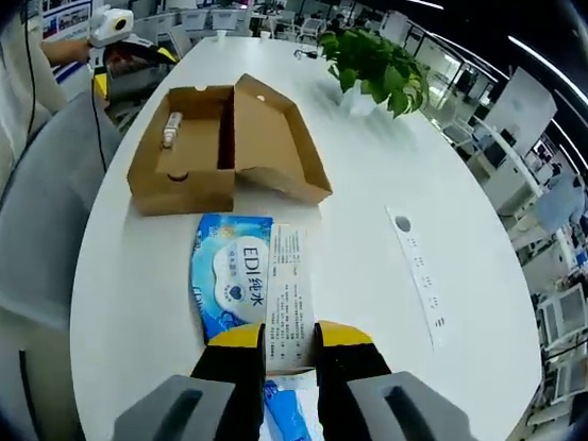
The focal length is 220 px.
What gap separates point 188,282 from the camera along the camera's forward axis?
268 millimetres

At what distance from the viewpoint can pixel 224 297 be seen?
229 mm

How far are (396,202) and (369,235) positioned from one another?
0.428 feet

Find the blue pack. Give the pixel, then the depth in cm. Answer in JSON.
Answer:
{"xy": [229, 277], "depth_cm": 24.4}

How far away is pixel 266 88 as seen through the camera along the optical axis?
0.456 metres

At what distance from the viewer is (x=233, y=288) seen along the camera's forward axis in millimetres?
239

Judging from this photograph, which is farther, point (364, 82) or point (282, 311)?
point (364, 82)

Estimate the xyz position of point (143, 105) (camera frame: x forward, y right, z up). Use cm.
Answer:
(155.6, -141.3, 109.5)

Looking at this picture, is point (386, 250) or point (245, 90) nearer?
point (386, 250)

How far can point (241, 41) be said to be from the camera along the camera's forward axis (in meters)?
1.078

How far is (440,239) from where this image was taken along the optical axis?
424 mm

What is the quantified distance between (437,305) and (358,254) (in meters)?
0.187

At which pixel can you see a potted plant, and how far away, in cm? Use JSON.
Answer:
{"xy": [375, 70], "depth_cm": 49.0}

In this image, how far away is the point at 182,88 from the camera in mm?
389

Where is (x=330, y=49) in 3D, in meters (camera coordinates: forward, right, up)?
(0.520, 0.110, 0.511)

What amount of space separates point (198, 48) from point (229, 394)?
1.426 metres

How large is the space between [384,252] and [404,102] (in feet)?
1.448

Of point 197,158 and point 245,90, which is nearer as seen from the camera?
point 197,158

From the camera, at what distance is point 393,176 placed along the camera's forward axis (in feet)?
1.656
